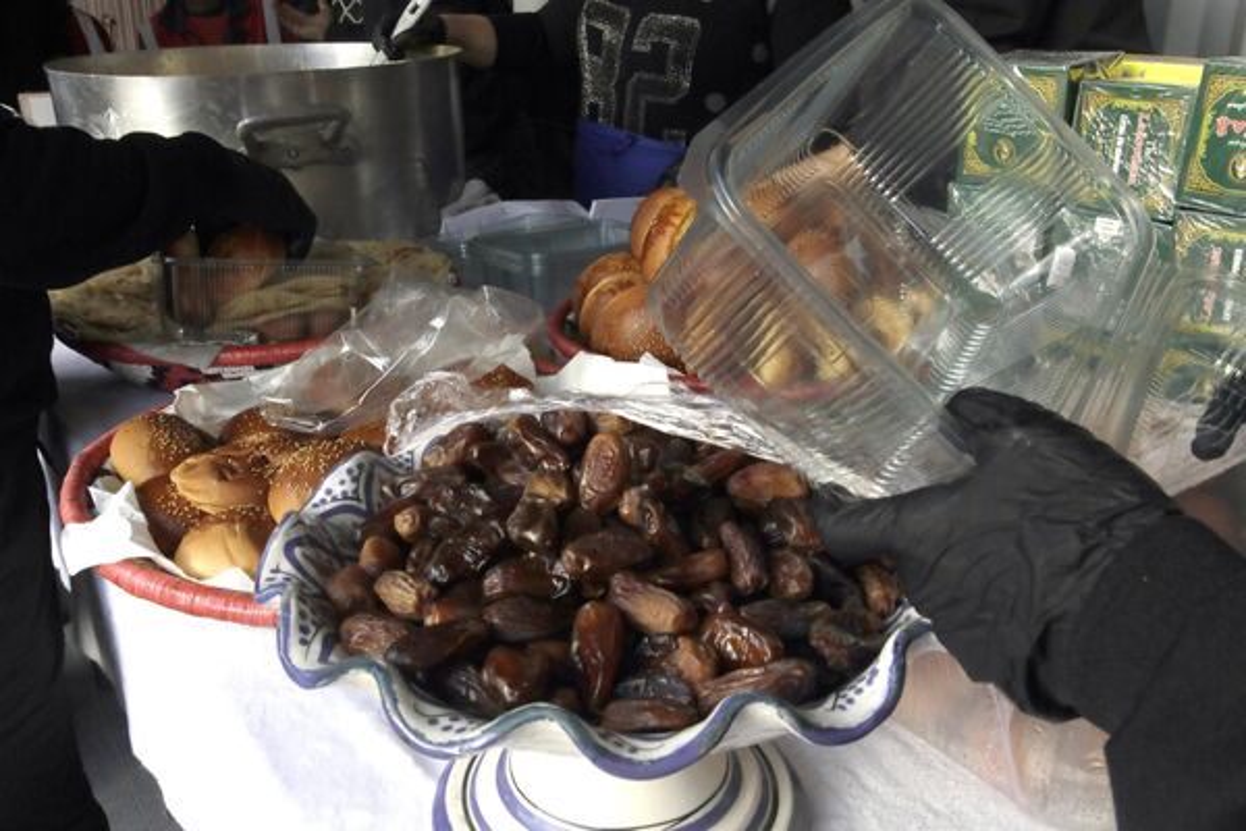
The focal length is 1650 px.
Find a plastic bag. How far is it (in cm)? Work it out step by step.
Location: (385, 356)
Opposite edges: (190, 418), (538, 306)
Size in pixels = sqrt((538 - 190)**2 + (418 - 306)**2) = 366 px
Real size ~ 28.8 cm
Distance = focal length * real size / size in pixels = 1650 * 28.8 / 366 = 129.8 cm
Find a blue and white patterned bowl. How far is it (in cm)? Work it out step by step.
Location: (530, 721)
Opposite edges: (262, 591), (854, 740)
Size in pixels = sqrt((854 - 262)**2 + (740 - 591)**2) = 610 px
Real size ~ 30.8 cm
Distance = focal length * real size / size in pixels = 1650 * 30.8 / 610 = 83.3 cm
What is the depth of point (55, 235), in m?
1.171
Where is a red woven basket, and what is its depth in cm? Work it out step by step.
Location: (183, 372)
Opposite edges: (69, 347), (318, 343)
Size in pixels = sqrt((318 - 69)**2 + (347 - 343)**2) = 249 px
Real size ~ 20.3 cm
Distance = focal length * real size / size in pixels = 1650 * 20.3 / 249 = 134.5 cm
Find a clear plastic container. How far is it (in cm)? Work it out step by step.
Location: (258, 300)
Opposite edges: (160, 302), (364, 296)
Size in pixels = sqrt((364 - 160)**2 + (302 - 296)**2) = 204 px
Real size ~ 16.8 cm
Distance = focal length * real size / size in pixels = 1650 * 16.8 / 204 = 135.9 cm
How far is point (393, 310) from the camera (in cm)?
133.0
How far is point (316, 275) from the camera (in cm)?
137.7
